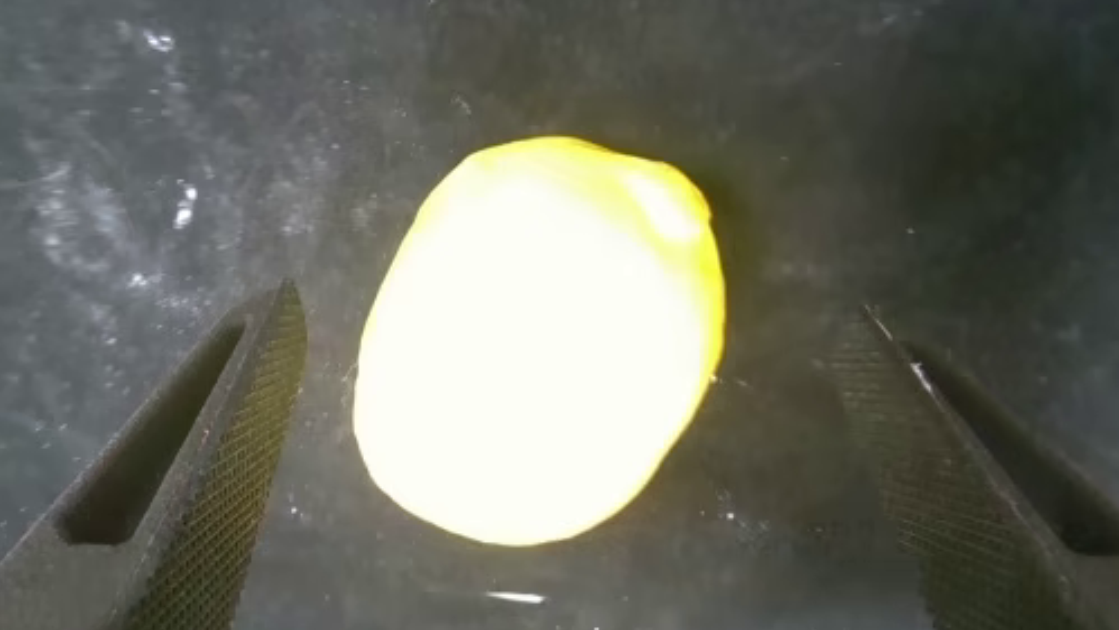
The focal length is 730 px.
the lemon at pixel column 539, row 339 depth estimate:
0.112 m
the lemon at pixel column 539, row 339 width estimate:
0.056 m
